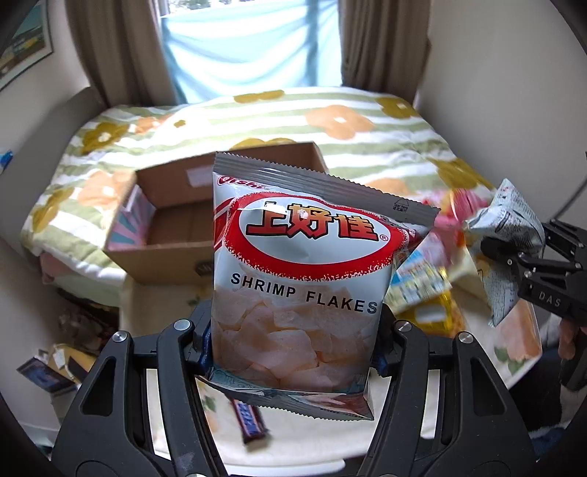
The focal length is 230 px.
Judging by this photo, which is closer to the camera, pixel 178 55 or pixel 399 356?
pixel 399 356

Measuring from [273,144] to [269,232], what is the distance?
10.96 inches

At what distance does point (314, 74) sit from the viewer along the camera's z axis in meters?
1.258

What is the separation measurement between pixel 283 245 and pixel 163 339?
0.185 feet

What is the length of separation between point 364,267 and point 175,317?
30.4cm

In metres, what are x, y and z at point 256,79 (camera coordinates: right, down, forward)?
(-0.237, -0.932, 1.242)

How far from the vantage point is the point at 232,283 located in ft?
0.249

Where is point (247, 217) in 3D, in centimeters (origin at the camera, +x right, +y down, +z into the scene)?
(-1.7, -0.2, 8.3)

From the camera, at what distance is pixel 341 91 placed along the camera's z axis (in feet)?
3.436

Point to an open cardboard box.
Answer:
[183,224]

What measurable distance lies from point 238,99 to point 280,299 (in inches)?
46.51

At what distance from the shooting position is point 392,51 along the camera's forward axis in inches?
38.01

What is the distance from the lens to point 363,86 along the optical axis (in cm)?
118.4

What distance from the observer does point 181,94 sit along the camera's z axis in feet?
4.046

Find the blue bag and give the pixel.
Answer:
(510, 235)

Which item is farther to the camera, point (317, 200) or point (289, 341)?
point (317, 200)

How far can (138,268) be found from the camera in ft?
0.842

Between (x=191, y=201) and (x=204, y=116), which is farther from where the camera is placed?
(x=204, y=116)

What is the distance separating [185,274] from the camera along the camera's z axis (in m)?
0.274
